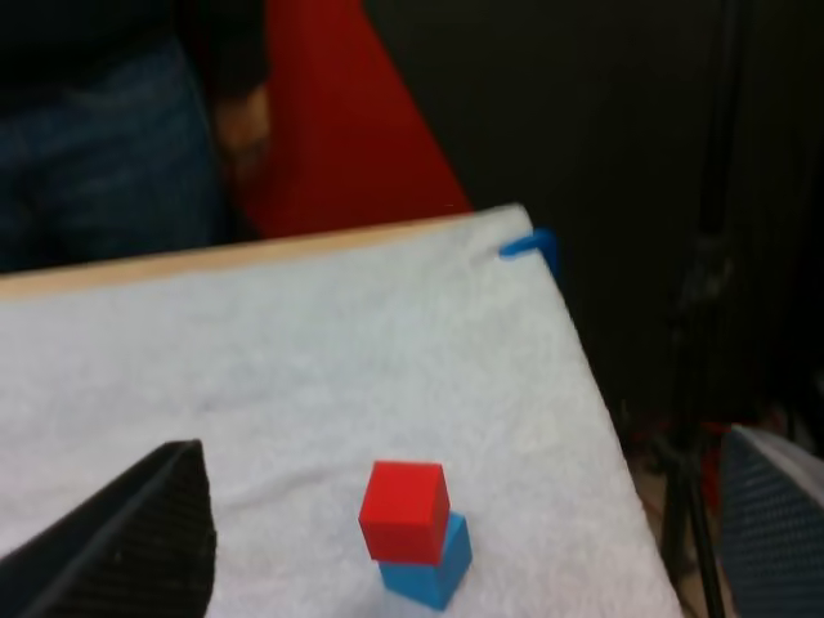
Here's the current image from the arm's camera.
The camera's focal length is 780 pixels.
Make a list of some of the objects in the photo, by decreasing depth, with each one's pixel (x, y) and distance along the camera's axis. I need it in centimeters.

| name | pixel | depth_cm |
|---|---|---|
| blue clamp | [545, 241] | 73.0 |
| blue cube | [435, 586] | 43.8 |
| red cube | [404, 513] | 41.6 |

